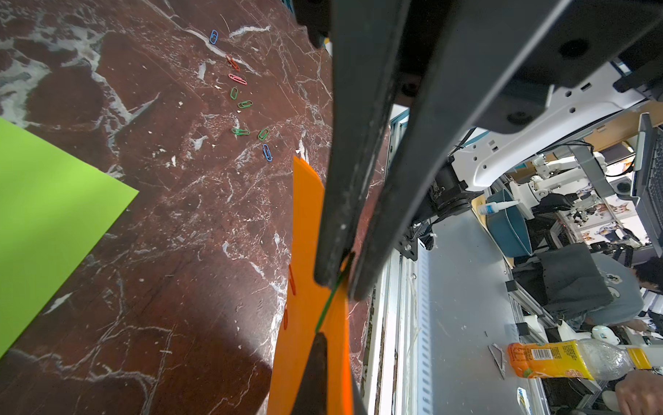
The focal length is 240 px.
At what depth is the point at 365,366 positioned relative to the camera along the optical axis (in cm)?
32.1

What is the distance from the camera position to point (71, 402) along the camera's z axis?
15.8 centimetres

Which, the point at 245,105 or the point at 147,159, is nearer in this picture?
the point at 147,159

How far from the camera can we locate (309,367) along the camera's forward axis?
7.6cm

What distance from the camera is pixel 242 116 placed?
34.6 centimetres

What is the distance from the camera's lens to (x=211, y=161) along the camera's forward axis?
0.288 meters

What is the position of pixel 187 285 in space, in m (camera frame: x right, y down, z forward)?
(-0.133, 0.067, 0.224)

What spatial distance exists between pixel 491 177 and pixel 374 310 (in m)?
0.261

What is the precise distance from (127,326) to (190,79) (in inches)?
10.74

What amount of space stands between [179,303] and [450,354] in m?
0.441

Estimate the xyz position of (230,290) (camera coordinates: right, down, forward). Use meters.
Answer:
(-0.102, 0.079, 0.247)

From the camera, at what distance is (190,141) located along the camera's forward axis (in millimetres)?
280

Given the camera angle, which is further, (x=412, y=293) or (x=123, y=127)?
(x=412, y=293)

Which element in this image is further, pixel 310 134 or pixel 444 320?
pixel 444 320

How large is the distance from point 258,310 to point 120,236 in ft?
0.459

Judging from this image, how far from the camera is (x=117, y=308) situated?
18.8cm

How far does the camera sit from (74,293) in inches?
6.94
